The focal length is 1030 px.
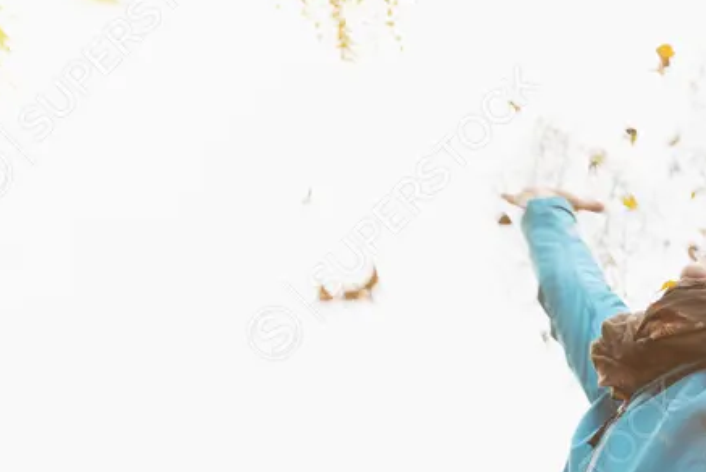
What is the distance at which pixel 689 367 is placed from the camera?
64.9 inches

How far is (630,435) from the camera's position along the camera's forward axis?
64.3 inches

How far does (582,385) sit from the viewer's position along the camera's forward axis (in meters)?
2.23

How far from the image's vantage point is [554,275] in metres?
2.46

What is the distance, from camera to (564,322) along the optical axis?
233cm

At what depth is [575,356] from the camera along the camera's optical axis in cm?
226

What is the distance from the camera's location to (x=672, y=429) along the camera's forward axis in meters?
1.53

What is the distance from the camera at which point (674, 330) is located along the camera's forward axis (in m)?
1.65

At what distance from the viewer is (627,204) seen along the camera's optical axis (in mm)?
6080

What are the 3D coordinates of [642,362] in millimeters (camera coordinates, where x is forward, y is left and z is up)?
(1719, -499, -220)
